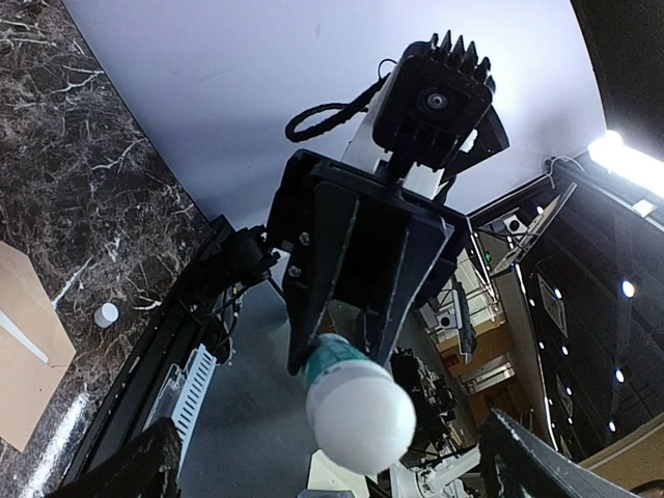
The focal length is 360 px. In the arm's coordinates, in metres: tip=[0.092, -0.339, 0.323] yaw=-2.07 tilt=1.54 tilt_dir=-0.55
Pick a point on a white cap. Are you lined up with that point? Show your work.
White cap: at (363, 420)
Going straight down, the gripper lands at: (8, 487)
Error right in the picture ≈ -0.025 m (measured parallel to the ground, though from here the point appears right of the landing spot)
Error up in the picture ≈ -0.016 m (measured parallel to the ground, though from here the point appears above the landing spot)
Picture right, in the arm's axes = (cos(yaw), sin(yaw)) = (cos(-2.07), sin(-2.07)) = (-0.479, -0.878)
Picture up, in the arm's axes = (-sin(yaw), cos(yaw)) = (0.878, -0.479)
Move = error right × picture right + error up × picture up = -0.025 × (-0.479, -0.878) + (-0.016) × (0.878, -0.479) = (-0.002, 0.030) m
New position = tip + move = (0.092, -0.339) + (-0.002, 0.030) = (0.090, -0.309) m
Distance to move = √((-0.002)² + 0.030²) = 0.030 m
Lined up (within 0.02 m)? 0.030 ≥ 0.02, so no
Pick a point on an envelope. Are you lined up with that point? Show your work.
Envelope: at (37, 352)
Going straight down, the gripper lands at: (8, 487)
Error right in the picture ≈ -0.047 m (measured parallel to the ground, though from here the point appears right of the landing spot)
Error up in the picture ≈ 0.125 m
Picture right, in the arm's axes = (cos(yaw), sin(yaw)) = (cos(-2.07), sin(-2.07)) = (-0.479, -0.878)
Picture up, in the arm's axes = (-sin(yaw), cos(yaw)) = (0.878, -0.479)
Move = error right × picture right + error up × picture up = -0.047 × (-0.479, -0.878) + 0.125 × (0.878, -0.479) = (0.132, -0.019) m
New position = tip + move = (0.092, -0.339) + (0.132, -0.019) = (0.224, -0.358) m
Distance to move = √(0.132² + (-0.019)²) = 0.133 m
Lined up (within 0.02 m)? 0.133 ≥ 0.02, so no
